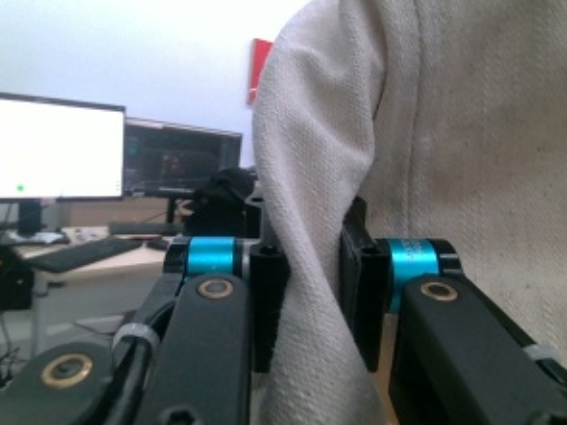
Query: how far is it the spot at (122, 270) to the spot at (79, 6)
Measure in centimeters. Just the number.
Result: 204.8
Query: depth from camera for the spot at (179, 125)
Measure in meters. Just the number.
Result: 1.784
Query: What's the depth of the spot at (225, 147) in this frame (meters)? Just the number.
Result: 1.892
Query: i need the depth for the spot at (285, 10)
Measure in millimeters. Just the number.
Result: 3358
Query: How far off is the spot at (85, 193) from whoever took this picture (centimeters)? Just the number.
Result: 149.7
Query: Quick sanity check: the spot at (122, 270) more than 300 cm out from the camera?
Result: Nope
